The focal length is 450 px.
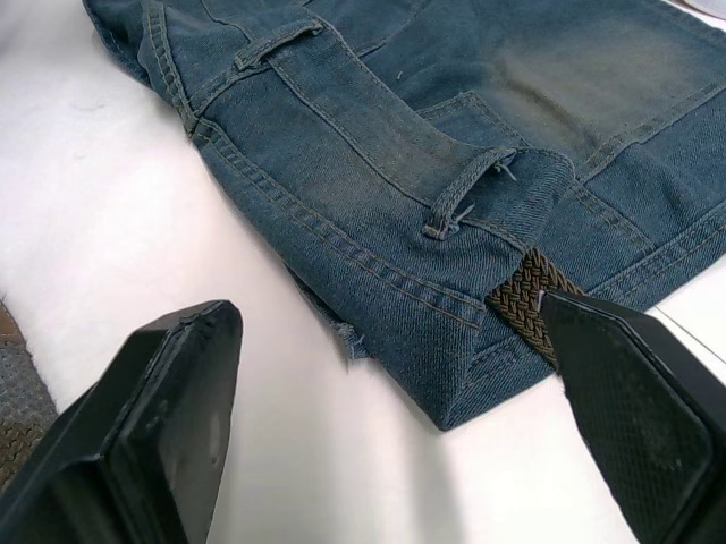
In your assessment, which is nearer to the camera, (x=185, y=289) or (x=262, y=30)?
(x=185, y=289)

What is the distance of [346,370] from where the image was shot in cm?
16.3

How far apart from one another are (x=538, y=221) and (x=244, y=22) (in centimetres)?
20.6

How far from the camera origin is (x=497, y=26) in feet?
0.943

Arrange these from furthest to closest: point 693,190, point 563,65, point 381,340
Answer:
point 563,65 → point 693,190 → point 381,340

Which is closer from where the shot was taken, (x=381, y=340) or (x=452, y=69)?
(x=381, y=340)

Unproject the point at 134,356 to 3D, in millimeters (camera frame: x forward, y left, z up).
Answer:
(68, 35, -14)

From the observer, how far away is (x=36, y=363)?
0.537 feet

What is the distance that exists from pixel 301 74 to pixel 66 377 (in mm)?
180

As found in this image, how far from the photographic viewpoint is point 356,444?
149 mm

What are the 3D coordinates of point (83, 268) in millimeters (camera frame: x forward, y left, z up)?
(188, 118, -2)

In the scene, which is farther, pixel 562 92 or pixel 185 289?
pixel 562 92

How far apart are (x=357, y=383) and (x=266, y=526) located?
0.053 m

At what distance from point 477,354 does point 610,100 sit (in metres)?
0.184

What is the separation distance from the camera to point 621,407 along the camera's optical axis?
0.234 feet

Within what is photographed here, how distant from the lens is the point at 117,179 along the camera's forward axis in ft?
0.712

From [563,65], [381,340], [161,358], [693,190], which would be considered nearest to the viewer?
[161,358]

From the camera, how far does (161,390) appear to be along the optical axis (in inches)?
2.46

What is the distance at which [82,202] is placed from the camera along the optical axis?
0.209 meters

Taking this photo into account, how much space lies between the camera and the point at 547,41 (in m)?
0.283

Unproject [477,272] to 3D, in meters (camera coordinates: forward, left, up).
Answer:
(0.163, -0.043, -0.004)

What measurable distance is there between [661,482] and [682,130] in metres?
0.242

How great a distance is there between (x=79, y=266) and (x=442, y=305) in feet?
0.500
